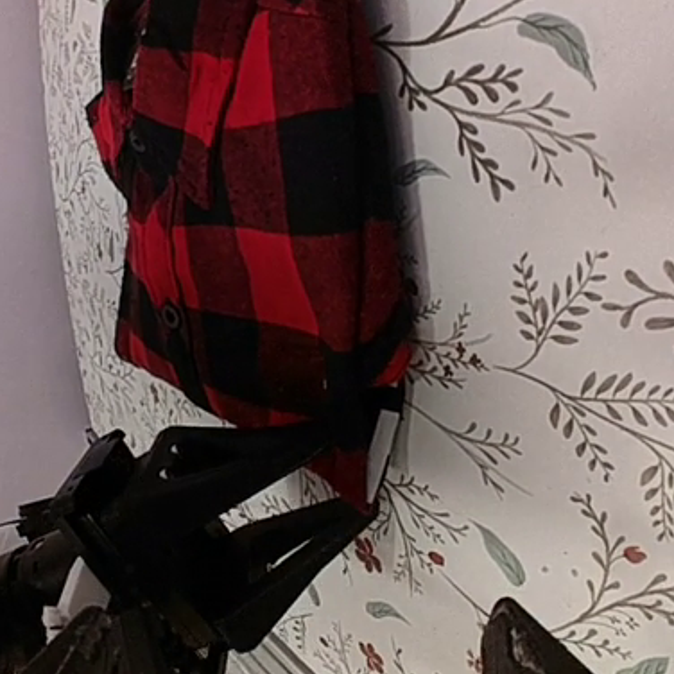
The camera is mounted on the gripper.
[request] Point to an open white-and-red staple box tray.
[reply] There isn't an open white-and-red staple box tray in this view.
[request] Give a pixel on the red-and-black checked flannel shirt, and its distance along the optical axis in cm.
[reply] <253, 165>, 21 cm
